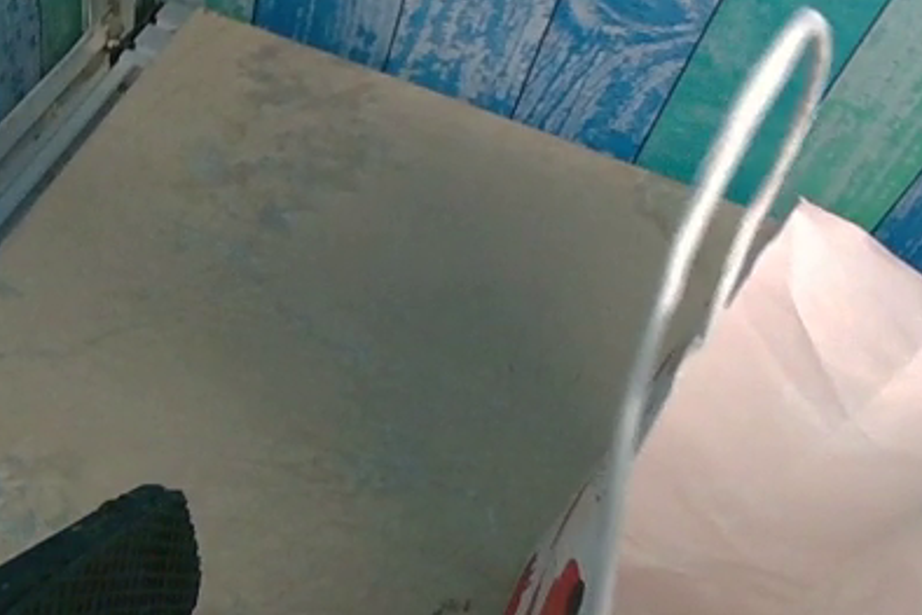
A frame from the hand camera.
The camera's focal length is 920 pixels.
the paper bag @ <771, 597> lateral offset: Right 7.0 centimeters.
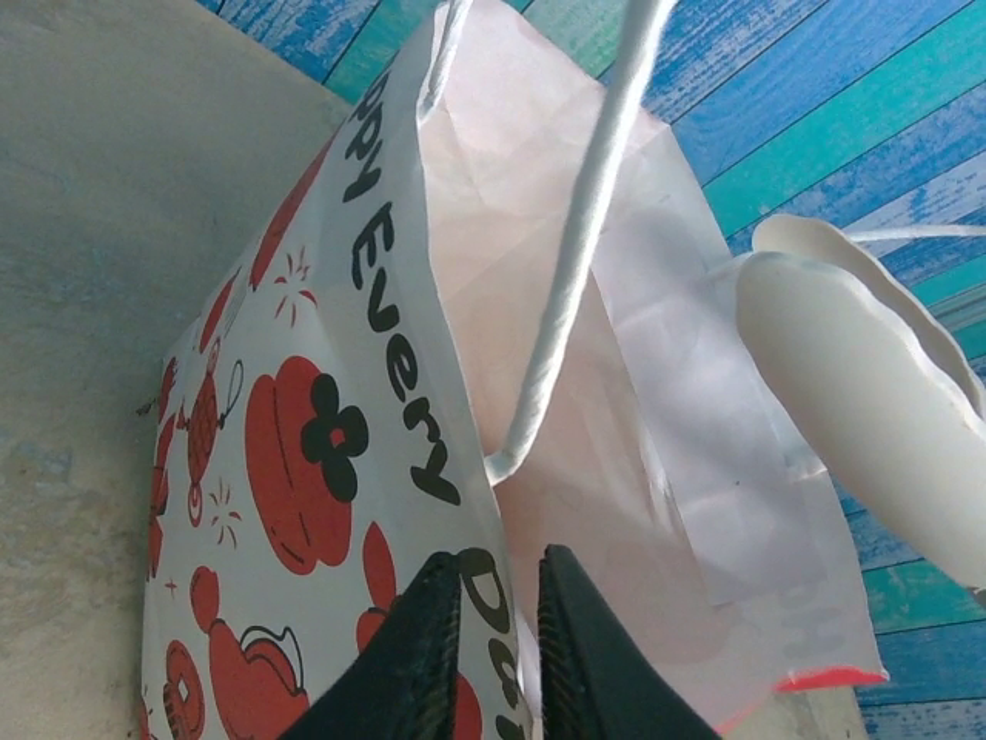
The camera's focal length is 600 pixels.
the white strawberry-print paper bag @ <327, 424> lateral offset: Left 4.2 centimeters.
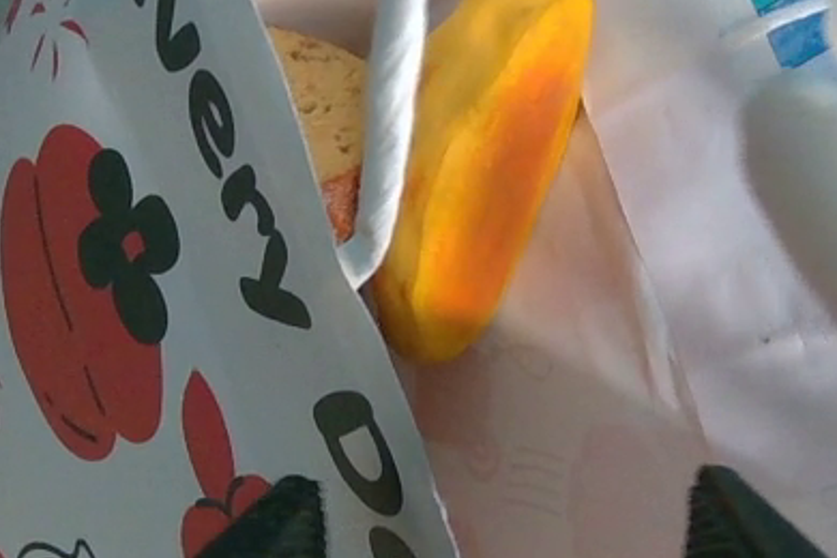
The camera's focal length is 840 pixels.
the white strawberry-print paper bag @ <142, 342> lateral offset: Left 5.7 centimeters.
